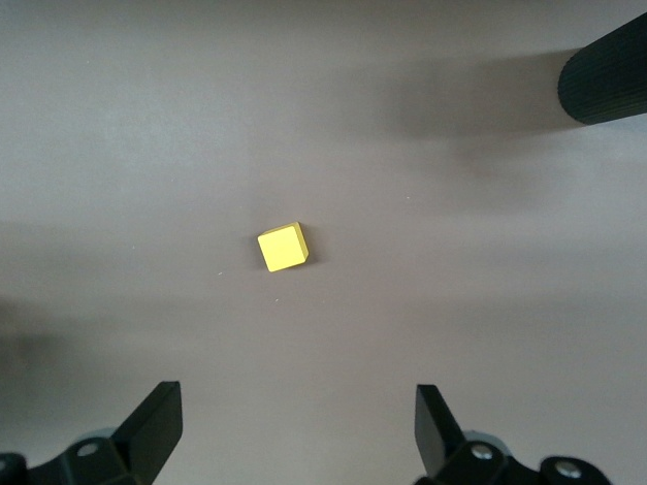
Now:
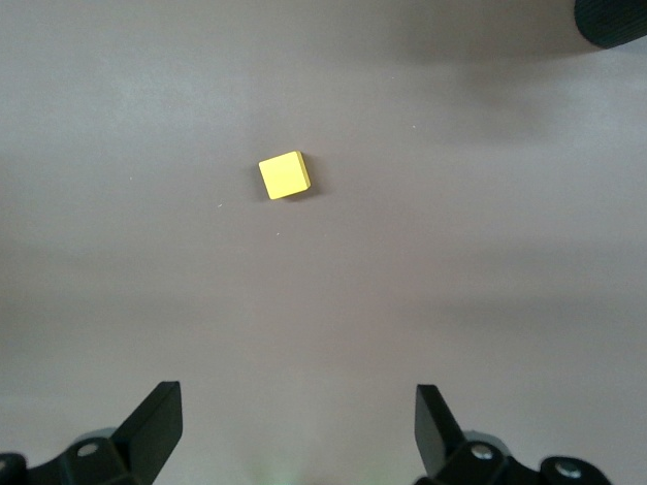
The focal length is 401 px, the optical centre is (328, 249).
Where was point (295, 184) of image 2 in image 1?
[293, 258]
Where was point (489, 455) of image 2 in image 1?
on the gripper
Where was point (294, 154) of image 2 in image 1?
[292, 227]
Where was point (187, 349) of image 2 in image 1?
[187, 413]
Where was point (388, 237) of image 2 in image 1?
[386, 303]
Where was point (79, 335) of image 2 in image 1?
[79, 401]
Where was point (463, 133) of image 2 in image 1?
[457, 203]
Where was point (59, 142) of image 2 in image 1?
[63, 214]
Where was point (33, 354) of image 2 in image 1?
[31, 420]
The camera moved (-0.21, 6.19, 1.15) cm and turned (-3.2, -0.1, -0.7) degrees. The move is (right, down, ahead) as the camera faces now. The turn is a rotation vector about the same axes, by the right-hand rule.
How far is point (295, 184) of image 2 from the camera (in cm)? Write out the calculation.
Match in image 1: (293, 258)
Lens distortion: small
Without the rotation = (293, 258) rotated by (3.2, 0.1, 0.7) degrees = (294, 235)
Shift in y = 235 - 184 = 51 px
Pixels from centre = 235 - 249 = -14 px
Depth = (focal length · move down - pixels from centre · move ahead) / shift = (401 · 6.19 - (-14) · 1.15) / 51 = (2482.19 - (-16.1)) / 51 = 2498.29 / 51 = 49.0 cm
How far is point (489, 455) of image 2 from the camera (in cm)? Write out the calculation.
Match in image 1: it moves with the camera, so can't triangulate
Depth by eye ≈ 10.2 cm
